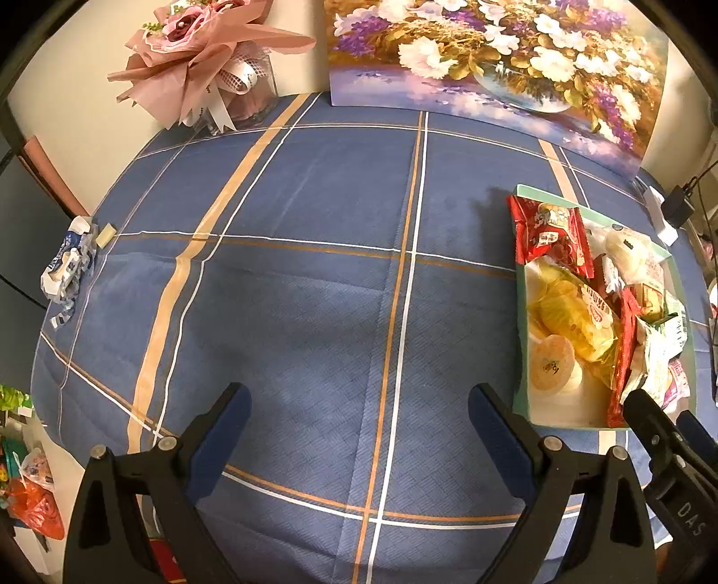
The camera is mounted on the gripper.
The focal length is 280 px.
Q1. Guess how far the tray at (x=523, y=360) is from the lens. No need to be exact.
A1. Close to 17 cm.

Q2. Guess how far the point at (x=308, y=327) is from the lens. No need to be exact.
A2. Close to 22 cm.

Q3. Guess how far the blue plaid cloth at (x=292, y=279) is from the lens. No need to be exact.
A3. Close to 24 cm.

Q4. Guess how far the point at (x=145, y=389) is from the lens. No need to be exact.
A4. Close to 20 cm.

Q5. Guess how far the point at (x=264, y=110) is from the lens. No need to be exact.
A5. Close to 38 cm.

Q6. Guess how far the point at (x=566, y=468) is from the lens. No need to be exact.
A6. Close to 5 cm.

